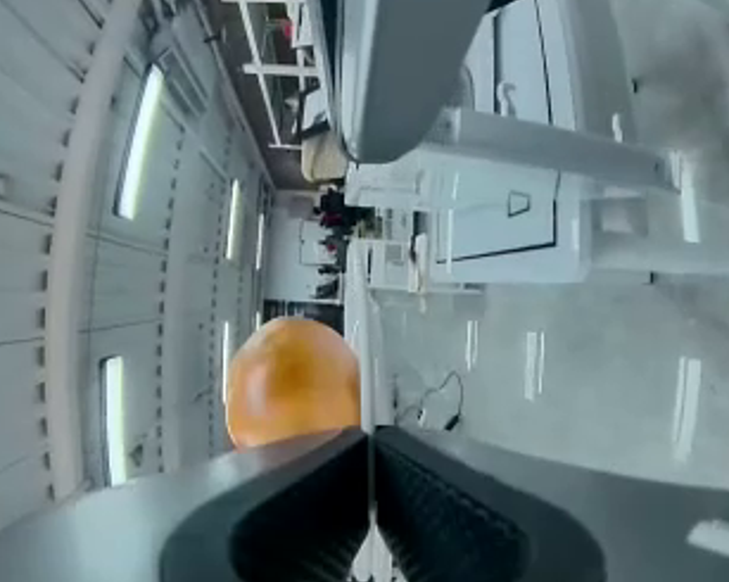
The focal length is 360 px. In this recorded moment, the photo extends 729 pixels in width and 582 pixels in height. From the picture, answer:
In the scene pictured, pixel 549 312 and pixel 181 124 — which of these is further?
pixel 181 124

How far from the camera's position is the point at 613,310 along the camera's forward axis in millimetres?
1165

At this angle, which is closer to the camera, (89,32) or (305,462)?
(305,462)

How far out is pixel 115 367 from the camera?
2.170 meters

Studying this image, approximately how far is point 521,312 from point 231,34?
13.247 feet

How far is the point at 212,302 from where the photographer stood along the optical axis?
4508mm

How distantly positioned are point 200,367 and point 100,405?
250.3cm

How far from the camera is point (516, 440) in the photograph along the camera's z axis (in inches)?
72.14

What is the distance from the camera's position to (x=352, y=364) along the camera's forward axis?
0.161 m

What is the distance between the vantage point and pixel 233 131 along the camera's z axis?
14.747ft

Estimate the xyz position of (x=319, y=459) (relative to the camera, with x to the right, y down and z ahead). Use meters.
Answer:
(-0.012, 0.047, 0.095)

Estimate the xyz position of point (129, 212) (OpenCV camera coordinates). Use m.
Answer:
(-1.668, -0.530, 2.256)

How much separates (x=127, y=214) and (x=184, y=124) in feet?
6.626

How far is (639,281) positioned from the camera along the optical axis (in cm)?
102.5

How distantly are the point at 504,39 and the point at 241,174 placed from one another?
4.606 meters

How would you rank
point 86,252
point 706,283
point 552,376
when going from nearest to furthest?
point 706,283 → point 552,376 → point 86,252

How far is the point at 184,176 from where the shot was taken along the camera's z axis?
3872 mm

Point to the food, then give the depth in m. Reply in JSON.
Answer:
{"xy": [290, 381], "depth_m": 0.147}
